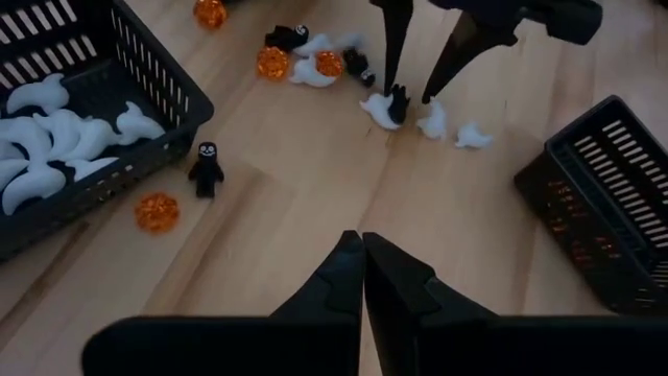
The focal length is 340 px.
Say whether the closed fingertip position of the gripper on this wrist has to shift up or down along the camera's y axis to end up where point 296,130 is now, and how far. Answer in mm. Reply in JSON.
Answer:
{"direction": "up", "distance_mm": 63}

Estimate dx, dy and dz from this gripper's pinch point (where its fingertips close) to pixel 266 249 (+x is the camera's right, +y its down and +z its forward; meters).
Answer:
(-0.054, 0.017, 0.102)

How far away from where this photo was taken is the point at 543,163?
0.248m

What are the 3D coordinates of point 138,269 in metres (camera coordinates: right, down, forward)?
(-0.111, 0.044, 0.188)

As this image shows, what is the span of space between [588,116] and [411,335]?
0.940 feet

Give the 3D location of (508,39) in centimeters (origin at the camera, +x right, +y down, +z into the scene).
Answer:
(11.6, -10.2, 22.5)

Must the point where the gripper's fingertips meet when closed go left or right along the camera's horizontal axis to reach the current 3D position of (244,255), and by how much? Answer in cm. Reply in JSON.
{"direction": "left", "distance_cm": 6.6}

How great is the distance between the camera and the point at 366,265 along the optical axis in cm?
8.7

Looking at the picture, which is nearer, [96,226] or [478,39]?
[96,226]

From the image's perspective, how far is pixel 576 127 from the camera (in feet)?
0.847

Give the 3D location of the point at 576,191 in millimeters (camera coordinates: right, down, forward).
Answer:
(167, 1, 233)

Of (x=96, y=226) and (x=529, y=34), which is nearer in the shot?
(x=96, y=226)

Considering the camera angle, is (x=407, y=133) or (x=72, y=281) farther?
(x=407, y=133)

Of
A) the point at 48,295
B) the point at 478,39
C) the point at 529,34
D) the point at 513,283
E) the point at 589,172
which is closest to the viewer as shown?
the point at 48,295

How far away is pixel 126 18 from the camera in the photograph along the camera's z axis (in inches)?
7.21

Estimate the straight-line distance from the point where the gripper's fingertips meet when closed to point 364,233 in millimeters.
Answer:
5

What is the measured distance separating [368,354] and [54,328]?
0.169 m

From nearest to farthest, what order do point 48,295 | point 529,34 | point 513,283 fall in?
point 48,295 < point 513,283 < point 529,34

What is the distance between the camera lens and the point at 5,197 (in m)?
0.172

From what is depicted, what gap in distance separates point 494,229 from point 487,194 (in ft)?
0.095

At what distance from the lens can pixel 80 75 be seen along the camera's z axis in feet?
0.694

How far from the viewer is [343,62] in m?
0.282

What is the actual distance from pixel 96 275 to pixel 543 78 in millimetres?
419

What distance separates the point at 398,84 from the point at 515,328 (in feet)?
0.866

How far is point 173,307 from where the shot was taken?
0.610 feet

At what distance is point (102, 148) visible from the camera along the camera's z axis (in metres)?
0.197

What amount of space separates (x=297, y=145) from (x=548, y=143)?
178 millimetres
